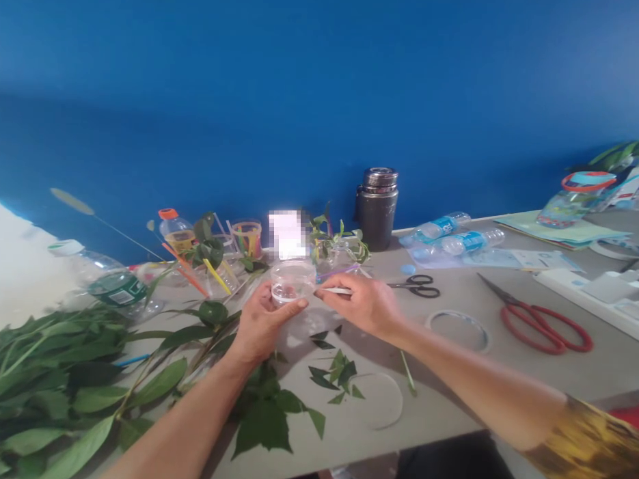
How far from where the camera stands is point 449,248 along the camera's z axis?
0.545 m

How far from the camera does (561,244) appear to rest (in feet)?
1.779

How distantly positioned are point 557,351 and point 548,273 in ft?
0.656

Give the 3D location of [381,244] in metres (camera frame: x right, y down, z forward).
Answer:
(0.162, 0.016, 0.565)

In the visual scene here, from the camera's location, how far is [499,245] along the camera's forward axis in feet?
1.825

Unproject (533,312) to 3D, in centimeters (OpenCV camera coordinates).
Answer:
(36.8, 16.7, 37.6)

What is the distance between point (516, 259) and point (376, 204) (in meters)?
0.373

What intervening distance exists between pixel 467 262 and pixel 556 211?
1.169 feet

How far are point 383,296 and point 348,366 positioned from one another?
0.533 ft

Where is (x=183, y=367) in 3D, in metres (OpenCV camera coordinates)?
(-0.210, 0.260, 0.337)

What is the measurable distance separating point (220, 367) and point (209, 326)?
0.149 meters

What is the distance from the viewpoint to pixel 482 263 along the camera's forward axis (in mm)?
505

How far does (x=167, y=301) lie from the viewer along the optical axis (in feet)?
1.512

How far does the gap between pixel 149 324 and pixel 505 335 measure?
2.027 ft

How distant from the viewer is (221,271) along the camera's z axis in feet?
1.396

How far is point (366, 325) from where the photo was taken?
266 millimetres

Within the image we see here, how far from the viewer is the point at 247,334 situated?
0.272 metres

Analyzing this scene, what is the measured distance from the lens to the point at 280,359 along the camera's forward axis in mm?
334
